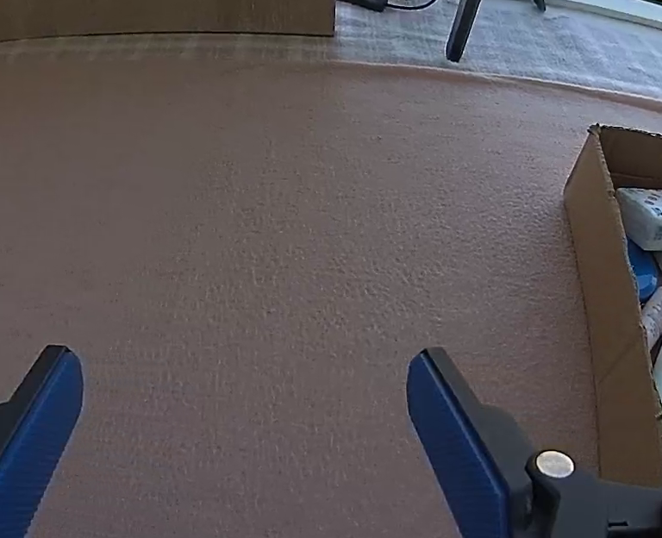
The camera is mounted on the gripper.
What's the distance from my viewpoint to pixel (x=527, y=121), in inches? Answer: 15.8 in.
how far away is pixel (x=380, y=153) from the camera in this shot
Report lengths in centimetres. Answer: 36.9 cm.
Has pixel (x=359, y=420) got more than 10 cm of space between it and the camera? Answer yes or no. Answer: Yes.
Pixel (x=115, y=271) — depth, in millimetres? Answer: 299 mm.
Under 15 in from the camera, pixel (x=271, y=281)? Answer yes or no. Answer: Yes.
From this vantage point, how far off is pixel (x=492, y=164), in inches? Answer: 14.5 in.
